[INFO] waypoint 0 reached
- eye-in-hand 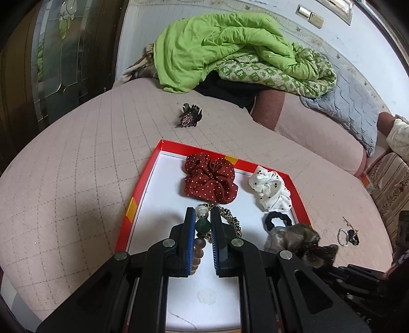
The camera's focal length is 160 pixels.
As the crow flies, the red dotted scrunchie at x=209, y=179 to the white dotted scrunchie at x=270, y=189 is 10 cm.
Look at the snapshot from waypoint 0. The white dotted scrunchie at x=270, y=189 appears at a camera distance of 23 cm.
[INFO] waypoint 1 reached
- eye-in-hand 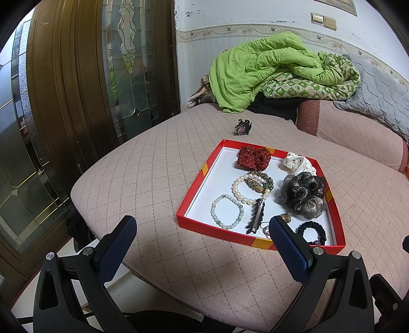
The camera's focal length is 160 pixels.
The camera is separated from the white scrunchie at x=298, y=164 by 29 cm.
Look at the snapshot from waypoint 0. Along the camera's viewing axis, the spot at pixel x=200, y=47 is 44 cm out.
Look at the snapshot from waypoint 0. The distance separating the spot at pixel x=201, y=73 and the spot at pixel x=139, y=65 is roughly 27 cm.
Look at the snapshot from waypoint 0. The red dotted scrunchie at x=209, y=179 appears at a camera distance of 20 cm.
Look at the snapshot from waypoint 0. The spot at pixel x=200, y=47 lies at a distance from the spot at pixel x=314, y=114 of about 54 cm.
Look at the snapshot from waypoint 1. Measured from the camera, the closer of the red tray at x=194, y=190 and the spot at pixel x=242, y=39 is the red tray at x=194, y=190.
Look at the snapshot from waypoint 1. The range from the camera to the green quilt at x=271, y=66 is 59 cm.
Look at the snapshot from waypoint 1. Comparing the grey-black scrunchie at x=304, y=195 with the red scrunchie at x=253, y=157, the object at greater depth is the red scrunchie.
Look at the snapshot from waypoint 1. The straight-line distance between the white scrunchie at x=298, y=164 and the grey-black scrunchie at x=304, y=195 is 11 cm.
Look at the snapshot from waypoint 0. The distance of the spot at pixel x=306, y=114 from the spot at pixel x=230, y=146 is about 45 cm.
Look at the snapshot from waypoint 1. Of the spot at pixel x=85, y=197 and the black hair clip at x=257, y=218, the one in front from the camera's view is the black hair clip at x=257, y=218.
